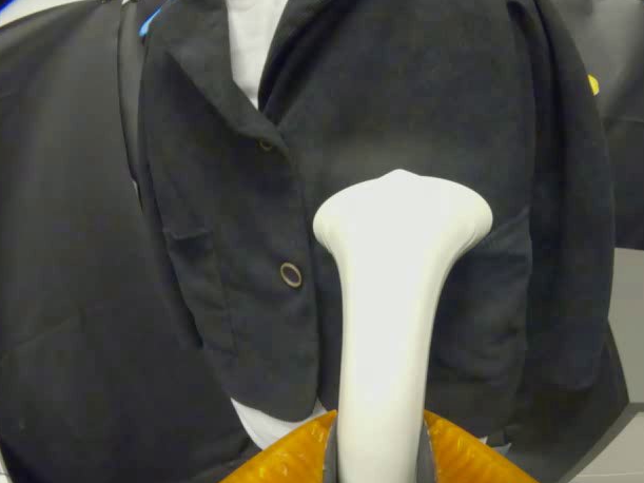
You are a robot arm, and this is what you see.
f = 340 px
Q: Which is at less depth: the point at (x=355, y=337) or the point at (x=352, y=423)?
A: The point at (x=352, y=423) is nearer the lens.
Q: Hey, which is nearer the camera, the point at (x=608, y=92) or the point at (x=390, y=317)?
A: The point at (x=390, y=317) is nearer.
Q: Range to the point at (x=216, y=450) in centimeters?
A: 113.5 cm or so.
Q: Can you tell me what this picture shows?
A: A white object with a flared head is held up between orange gripper fingers in front of a dark blazer with a white garment under it.
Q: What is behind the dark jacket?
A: Mostly black material, with some pale surface visible at the right edge.
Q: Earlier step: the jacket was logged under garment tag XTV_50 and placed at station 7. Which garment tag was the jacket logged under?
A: XTV_50
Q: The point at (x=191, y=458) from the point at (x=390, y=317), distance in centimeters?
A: The distance is about 146.7 cm.
